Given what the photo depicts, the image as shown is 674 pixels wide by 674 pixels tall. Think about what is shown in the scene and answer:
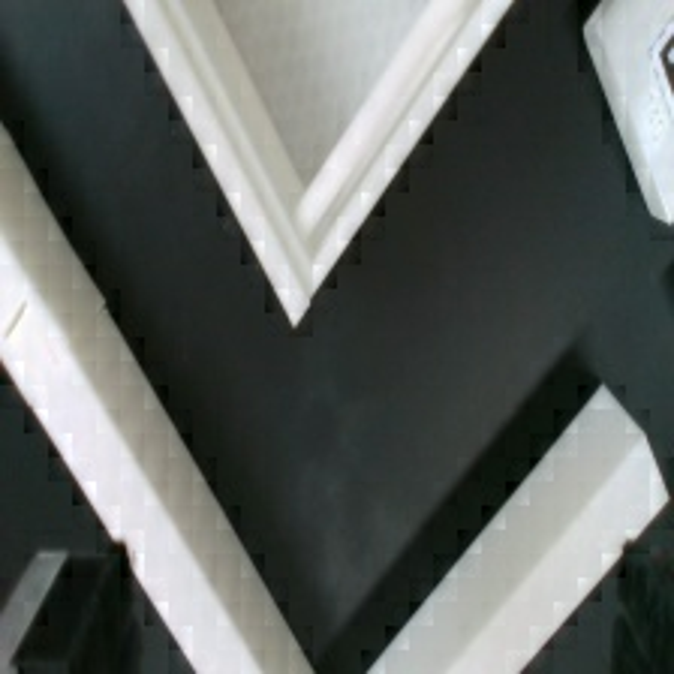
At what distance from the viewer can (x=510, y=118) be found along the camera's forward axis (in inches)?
7.42

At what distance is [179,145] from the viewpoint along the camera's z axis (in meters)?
0.187

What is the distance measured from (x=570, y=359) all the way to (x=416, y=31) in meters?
0.120

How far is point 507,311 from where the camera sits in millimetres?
202

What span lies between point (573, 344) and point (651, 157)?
0.166ft

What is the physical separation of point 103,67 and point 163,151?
0.027 meters

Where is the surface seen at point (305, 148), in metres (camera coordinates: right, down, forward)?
(-0.014, -0.041, 0.187)

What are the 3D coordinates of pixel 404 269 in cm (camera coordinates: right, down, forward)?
(2.6, -1.5, 19.8)

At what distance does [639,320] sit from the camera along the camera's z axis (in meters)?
0.205

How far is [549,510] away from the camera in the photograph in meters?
0.197

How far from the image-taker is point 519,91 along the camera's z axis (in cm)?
18.7

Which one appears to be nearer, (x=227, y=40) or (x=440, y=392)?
(x=227, y=40)

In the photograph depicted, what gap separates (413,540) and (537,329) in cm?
7.6

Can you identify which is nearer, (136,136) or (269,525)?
(136,136)

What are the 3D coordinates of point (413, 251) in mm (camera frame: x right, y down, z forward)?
(30, -19, 196)

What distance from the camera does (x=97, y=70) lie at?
18.1 centimetres

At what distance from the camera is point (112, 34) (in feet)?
0.587

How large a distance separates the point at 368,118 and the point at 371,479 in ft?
0.348

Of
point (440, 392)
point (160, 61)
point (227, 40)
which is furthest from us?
point (440, 392)

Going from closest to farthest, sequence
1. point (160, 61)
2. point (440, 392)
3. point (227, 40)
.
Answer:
point (160, 61)
point (227, 40)
point (440, 392)

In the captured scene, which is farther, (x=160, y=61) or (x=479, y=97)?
(x=479, y=97)

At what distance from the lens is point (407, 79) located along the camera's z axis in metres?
0.134
